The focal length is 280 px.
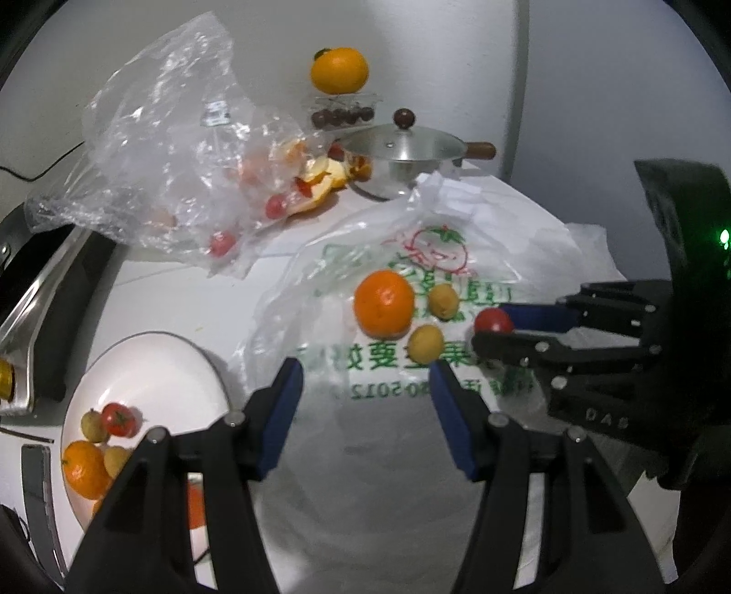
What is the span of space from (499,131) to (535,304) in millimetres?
757

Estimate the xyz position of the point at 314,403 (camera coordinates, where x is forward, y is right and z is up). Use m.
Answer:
(0.165, -0.031, -0.068)

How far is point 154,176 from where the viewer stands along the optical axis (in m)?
0.198

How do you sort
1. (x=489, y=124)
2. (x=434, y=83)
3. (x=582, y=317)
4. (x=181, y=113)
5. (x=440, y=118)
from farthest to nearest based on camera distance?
(x=489, y=124), (x=440, y=118), (x=434, y=83), (x=181, y=113), (x=582, y=317)

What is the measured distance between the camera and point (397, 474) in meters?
0.134

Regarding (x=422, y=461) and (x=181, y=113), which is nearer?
(x=422, y=461)

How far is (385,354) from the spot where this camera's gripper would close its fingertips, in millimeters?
62

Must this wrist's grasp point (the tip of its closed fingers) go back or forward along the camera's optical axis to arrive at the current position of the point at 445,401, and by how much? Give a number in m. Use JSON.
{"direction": "back", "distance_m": 0.037}

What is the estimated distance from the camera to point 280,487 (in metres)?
0.127

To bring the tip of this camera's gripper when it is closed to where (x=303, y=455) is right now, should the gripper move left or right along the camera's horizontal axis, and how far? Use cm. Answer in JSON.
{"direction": "left", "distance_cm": 3.5}

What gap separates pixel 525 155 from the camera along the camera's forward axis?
1.487 feet

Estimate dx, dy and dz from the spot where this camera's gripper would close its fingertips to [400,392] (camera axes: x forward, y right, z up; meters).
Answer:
(0.040, 0.024, -0.027)

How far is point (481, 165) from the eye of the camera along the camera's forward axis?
2.356ft

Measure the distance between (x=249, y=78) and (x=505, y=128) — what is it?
701 millimetres

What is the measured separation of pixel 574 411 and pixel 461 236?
169 mm

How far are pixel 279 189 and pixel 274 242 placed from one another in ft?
0.194

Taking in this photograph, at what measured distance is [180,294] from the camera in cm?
23.9

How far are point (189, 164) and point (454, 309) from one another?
27.8 centimetres

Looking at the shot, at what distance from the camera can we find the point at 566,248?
22.6 cm

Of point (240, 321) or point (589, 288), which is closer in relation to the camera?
point (589, 288)

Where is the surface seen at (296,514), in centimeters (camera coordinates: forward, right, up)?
(11.6, -3.7, -12.1)

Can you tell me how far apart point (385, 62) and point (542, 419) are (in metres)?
0.647

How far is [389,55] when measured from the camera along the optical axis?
16.81 inches

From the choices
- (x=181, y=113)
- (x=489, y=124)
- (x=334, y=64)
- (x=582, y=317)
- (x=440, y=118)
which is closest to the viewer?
(x=582, y=317)

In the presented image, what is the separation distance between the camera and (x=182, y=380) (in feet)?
0.524

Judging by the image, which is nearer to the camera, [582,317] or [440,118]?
[582,317]

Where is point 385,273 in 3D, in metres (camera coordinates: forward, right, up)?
(0.185, 0.015, 0.014)
